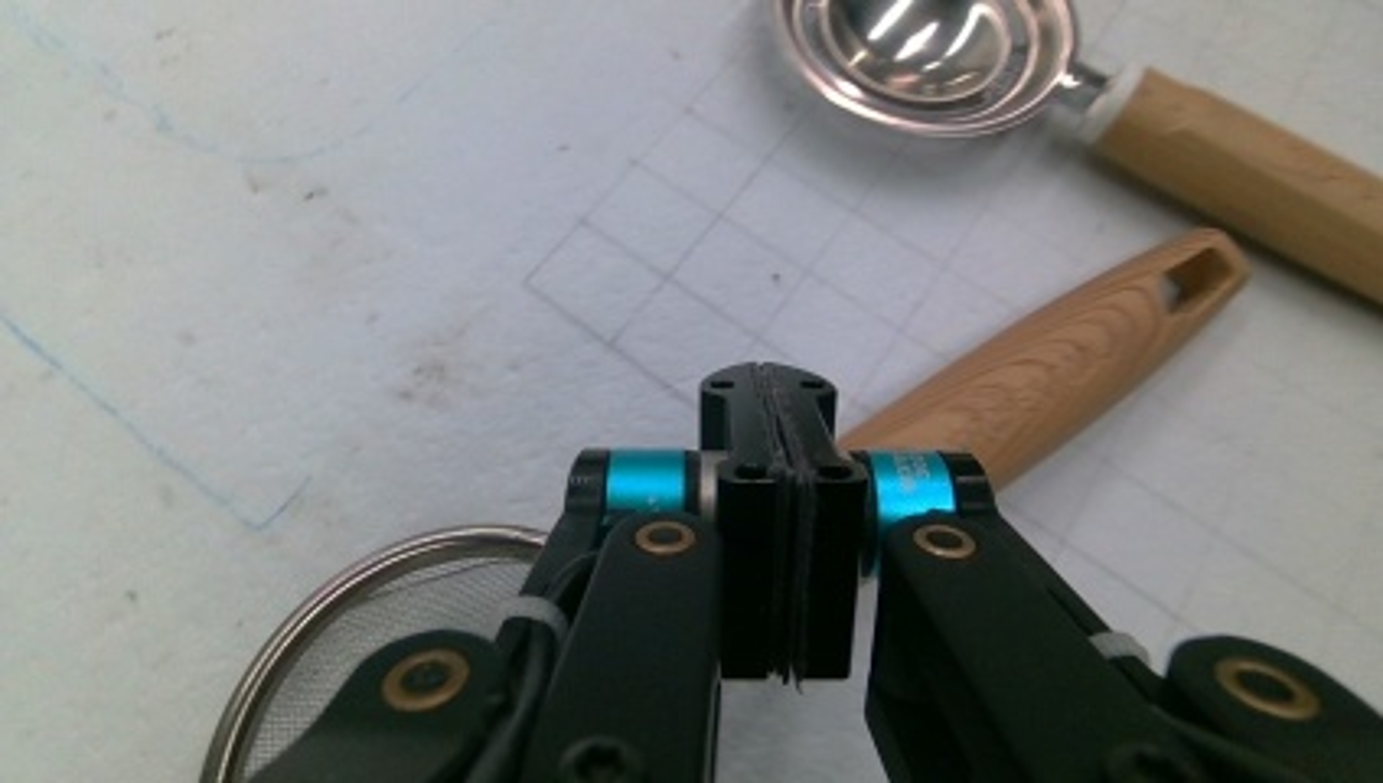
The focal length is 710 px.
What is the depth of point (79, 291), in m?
0.150
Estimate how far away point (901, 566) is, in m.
0.065
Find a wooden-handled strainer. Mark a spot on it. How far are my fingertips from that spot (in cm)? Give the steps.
Where the fingertips would meet: pixel (752, 437), depth ~ 11.4 cm
Wooden-handled strainer: pixel (1045, 370), depth ~ 12.7 cm
Ahead = object depth - fingertip depth = 12.7 - 11.4 = 1.3 cm
Right of the fingertips ~ 5.4 cm
Down from the fingertips ~ -1.1 cm
Total distance = sqrt(ahead**2 + right**2 + down**2) = sqrt(1.3**2 + 5.4**2 + (-1.1)**2) = 5.7 cm
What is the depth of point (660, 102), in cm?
17.0
